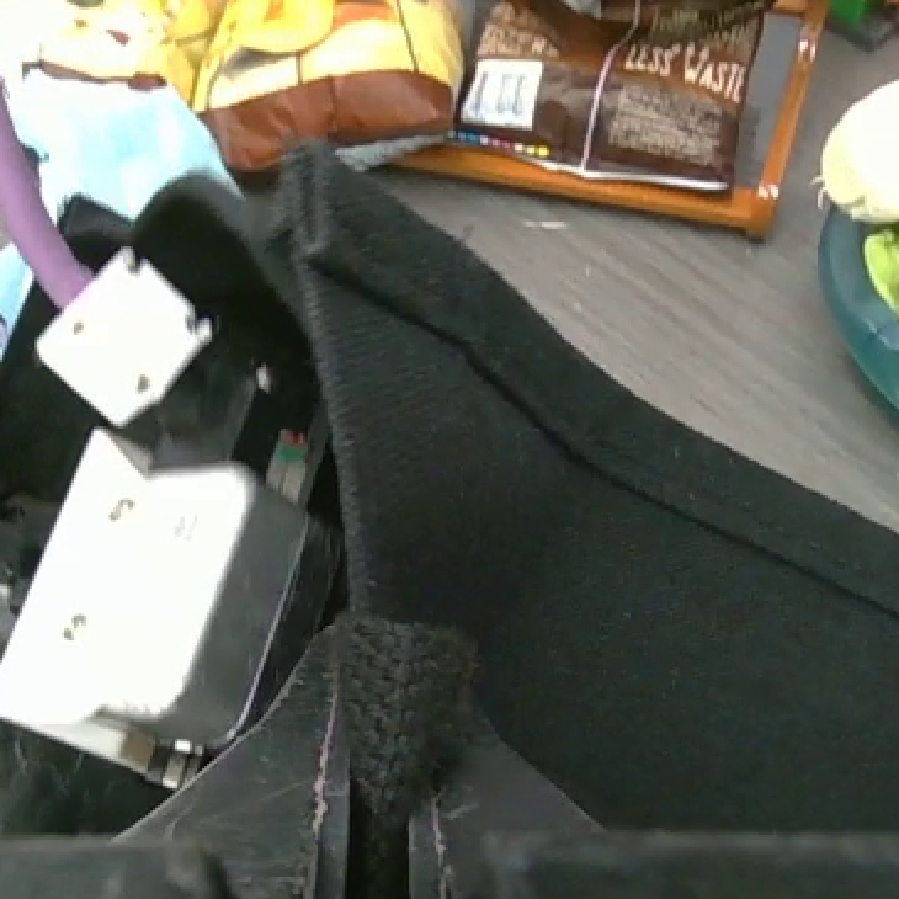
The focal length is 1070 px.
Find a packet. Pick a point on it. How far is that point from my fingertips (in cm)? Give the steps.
Where the fingertips would meet: at (387, 666), depth ≈ 14.9 cm
Packet: at (602, 99), depth ≈ 56.1 cm
Forward = object depth - fingertip depth = 56.1 - 14.9 = 41.2 cm
Right of the fingertips ≈ 10.5 cm
Down from the fingertips ≈ -25.2 cm
Straight-line distance = √(forward² + right² + down²) = √(41.2² + 10.5² + (-25.2)²) = 49.4 cm
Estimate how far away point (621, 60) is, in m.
0.561
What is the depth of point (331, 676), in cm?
12.5
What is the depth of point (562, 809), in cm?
8.8
